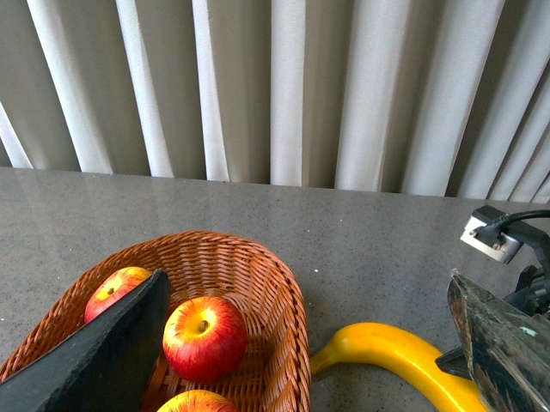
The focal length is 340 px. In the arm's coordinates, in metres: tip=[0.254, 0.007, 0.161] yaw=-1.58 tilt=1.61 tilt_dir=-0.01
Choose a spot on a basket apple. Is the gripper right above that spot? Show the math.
Basket apple: at (204, 339)
Where the gripper would land: below the image
Error right in the image ≈ -0.059 m
Error up in the image ≈ 0.113 m
Image right, in the arm's axes = (cos(yaw), sin(yaw)) = (cos(-1.58), sin(-1.58)) = (-0.009, -1.000)
Image up, in the arm's axes = (-sin(yaw), cos(yaw)) = (1.000, -0.009)
Move = error right · image right + error up · image up = -0.059 · (-0.009, -1.000) + 0.113 · (1.000, -0.009) = (0.114, 0.058) m
New position = tip + move = (0.254, 0.007) + (0.114, 0.058) = (0.368, 0.065) m
Distance to move = √(0.114² + 0.058²) = 0.128 m
Lined up (within 0.02 m)? 0.128 ≥ 0.02, so no
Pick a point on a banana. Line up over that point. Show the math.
Banana: at (387, 347)
Where the gripper would land: below the image
Error right in the image ≈ 0.107 m
Error up in the image ≈ 0.148 m
Image right, in the arm's axes = (cos(yaw), sin(yaw)) = (cos(-1.58), sin(-1.58)) = (-0.009, -1.000)
Image up, in the arm's axes = (-sin(yaw), cos(yaw)) = (1.000, -0.009)
Move = error right · image right + error up · image up = 0.107 · (-0.009, -1.000) + 0.148 · (1.000, -0.009) = (0.147, -0.108) m
New position = tip + move = (0.254, 0.007) + (0.147, -0.108) = (0.401, -0.101) m
Distance to move = √(0.147² + (-0.108)²) = 0.182 m
Already lined up (within 0.02 m)? 0.182 ≥ 0.02, so no
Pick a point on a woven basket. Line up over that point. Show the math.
Woven basket: at (212, 263)
Where the gripper would land: below the image
Error right in the image ≈ -0.077 m
Error up in the image ≈ 0.255 m
Image right, in the arm's axes = (cos(yaw), sin(yaw)) = (cos(-1.58), sin(-1.58)) = (-0.009, -1.000)
Image up, in the arm's axes = (-sin(yaw), cos(yaw)) = (1.000, -0.009)
Move = error right · image right + error up · image up = -0.077 · (-0.009, -1.000) + 0.255 · (1.000, -0.009) = (0.256, 0.075) m
New position = tip + move = (0.254, 0.007) + (0.256, 0.075) = (0.510, 0.082) m
Distance to move = √(0.256² + 0.075²) = 0.267 m
Already lined up (within 0.02 m)? 0.267 ≥ 0.02, so no
